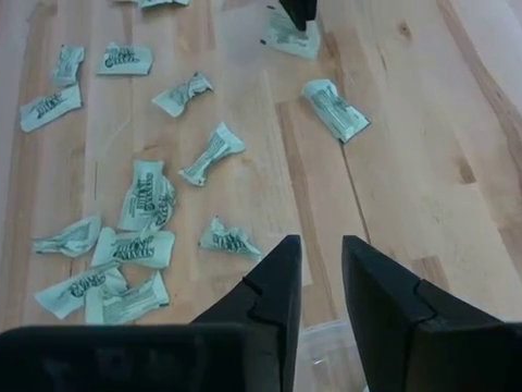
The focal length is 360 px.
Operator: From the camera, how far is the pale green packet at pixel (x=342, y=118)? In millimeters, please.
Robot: Around 285 mm.
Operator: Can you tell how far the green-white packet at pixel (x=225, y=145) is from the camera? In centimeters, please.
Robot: It's roughly 28.6 cm from the lens.
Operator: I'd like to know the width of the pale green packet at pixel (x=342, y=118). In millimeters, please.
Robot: It's about 23 mm across.
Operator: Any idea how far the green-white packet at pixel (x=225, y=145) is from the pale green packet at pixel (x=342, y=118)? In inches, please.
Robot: My estimate is 3.8 in.
